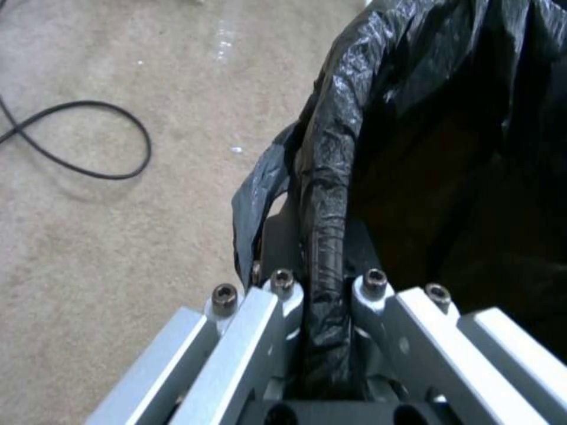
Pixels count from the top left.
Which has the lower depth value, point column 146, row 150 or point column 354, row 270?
Point column 354, row 270.

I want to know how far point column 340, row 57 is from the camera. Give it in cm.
11.7 cm.

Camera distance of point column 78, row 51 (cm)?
59.8 cm.

